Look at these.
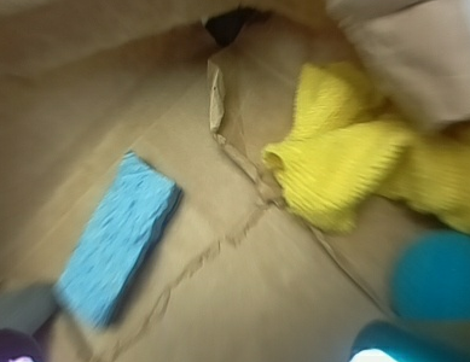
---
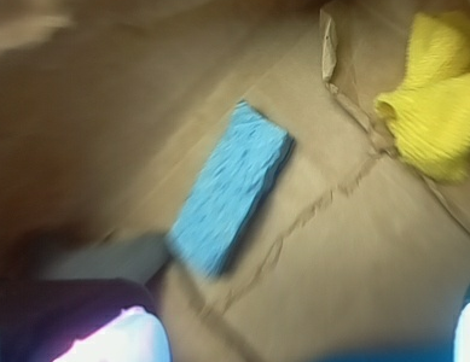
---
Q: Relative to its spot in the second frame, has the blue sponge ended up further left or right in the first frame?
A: left
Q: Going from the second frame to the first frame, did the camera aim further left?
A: no
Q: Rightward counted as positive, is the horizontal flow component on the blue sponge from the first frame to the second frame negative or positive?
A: positive
